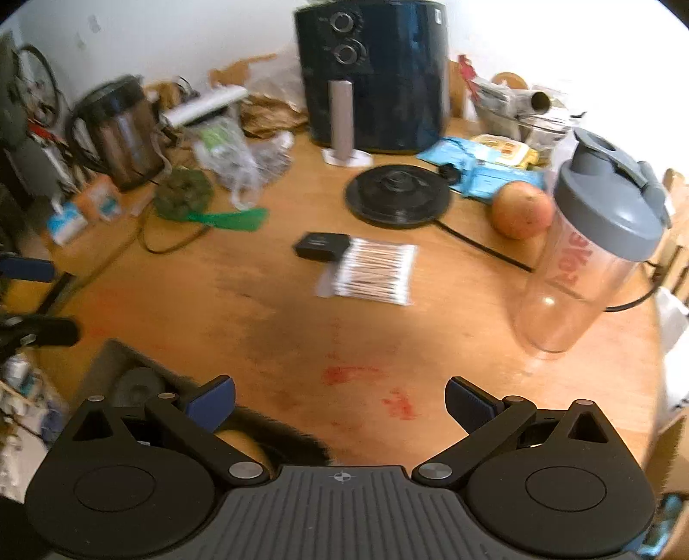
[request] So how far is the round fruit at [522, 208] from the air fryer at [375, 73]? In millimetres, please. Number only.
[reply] 281
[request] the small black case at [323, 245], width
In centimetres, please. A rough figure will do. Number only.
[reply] 3
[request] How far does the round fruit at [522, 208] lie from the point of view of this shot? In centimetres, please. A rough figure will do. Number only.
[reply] 33
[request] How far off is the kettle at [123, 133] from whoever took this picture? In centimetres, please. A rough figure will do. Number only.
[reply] 44
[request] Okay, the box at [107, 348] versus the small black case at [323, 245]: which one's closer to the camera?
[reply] box
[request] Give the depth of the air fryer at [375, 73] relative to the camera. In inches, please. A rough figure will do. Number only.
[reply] 15
